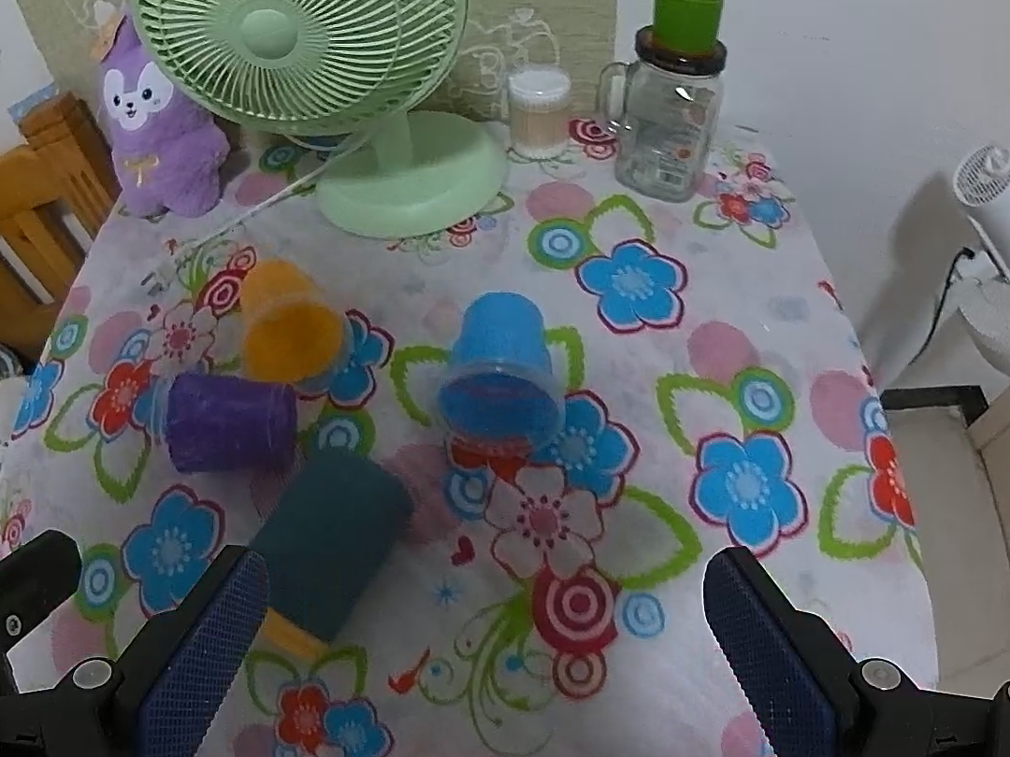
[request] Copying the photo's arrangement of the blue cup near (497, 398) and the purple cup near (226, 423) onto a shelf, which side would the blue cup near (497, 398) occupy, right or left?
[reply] right
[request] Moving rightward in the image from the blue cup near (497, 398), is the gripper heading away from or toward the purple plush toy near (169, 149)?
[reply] away from
